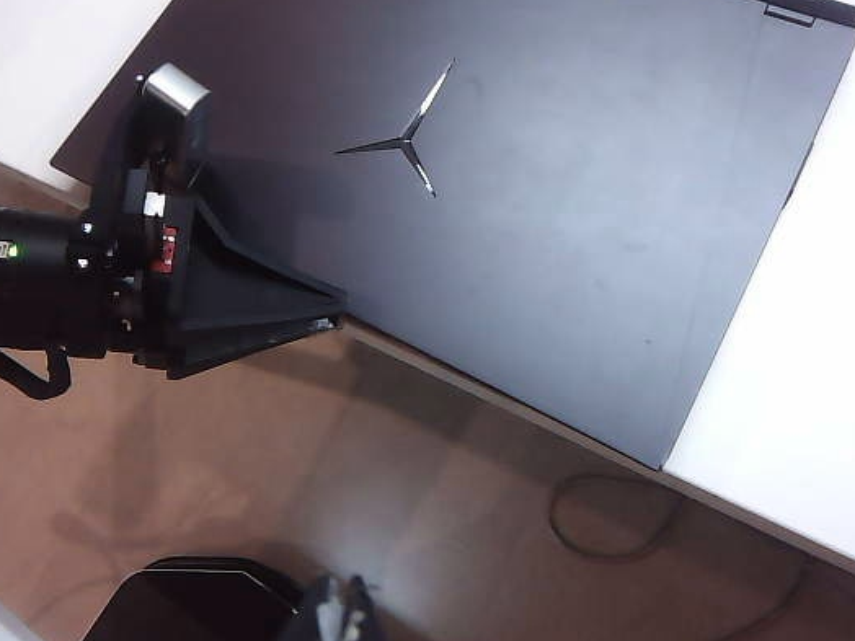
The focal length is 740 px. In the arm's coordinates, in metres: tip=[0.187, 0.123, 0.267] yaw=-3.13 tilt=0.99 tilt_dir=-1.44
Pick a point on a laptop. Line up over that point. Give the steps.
Laptop: pixel (527, 136)
Going straight down, the gripper lands at: (534, 628)
Gap right in the picture ≈ 0.028 m
Gap up in the picture ≈ 0.226 m
Picture right, in the arm's axes = (cos(yaw), sin(yaw)) = (cos(-3.13), sin(-3.13)) = (-1.000, -0.012)
Picture up, in the arm's axes = (-sin(yaw), cos(yaw)) = (0.012, -1.000)
Move = gap right * picture right + gap up * picture up = 0.028 * (-1.000, -0.012) + 0.226 * (0.012, -1.000) = (-0.025, -0.226) m
Goal = tip + move = (0.187, 0.123) + (-0.025, -0.226) = (0.162, -0.103) m
Length of the move = sqrt((-0.025)^2 + (-0.226)^2) = 0.227 m
Lined up already (within 0.02 m)? 0.227 >= 0.02, so no
